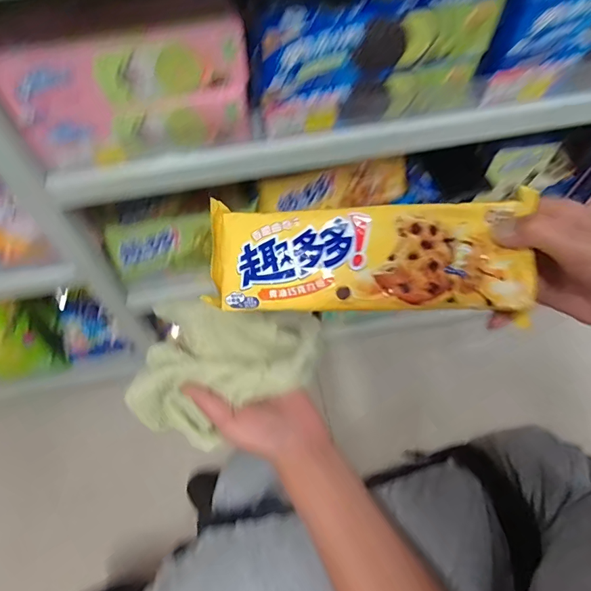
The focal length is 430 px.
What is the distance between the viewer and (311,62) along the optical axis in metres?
0.389

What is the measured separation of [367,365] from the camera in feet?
3.161

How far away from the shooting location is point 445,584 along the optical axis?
0.359 metres

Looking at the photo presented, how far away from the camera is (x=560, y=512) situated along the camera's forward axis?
0.408m

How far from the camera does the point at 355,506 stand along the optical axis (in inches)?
13.20

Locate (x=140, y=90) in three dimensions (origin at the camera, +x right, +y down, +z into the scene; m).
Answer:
(-0.139, -0.184, 0.380)

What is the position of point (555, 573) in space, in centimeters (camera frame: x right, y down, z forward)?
(19.5, 20.9, 33.8)

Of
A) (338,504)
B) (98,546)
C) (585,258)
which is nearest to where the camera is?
(585,258)

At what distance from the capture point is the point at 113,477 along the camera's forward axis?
1076 mm

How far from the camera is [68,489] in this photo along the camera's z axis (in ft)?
3.315

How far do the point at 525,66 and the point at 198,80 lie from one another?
0.320 metres

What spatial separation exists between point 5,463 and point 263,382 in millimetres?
984

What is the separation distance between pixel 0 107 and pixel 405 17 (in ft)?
1.172

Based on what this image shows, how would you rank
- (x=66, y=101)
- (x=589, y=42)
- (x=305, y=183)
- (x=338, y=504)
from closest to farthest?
(x=338, y=504)
(x=66, y=101)
(x=589, y=42)
(x=305, y=183)

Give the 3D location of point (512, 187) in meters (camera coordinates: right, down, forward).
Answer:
(0.316, -0.158, 0.652)

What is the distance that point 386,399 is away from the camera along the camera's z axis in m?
0.964

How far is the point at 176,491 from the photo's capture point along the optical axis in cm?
112.0

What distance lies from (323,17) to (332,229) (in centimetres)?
20.4

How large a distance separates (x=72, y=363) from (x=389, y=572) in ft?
2.400

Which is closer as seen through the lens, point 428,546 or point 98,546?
point 428,546

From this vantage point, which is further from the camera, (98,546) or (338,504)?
(98,546)

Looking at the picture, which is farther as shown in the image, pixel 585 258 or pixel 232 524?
pixel 232 524

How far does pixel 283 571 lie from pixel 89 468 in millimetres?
921
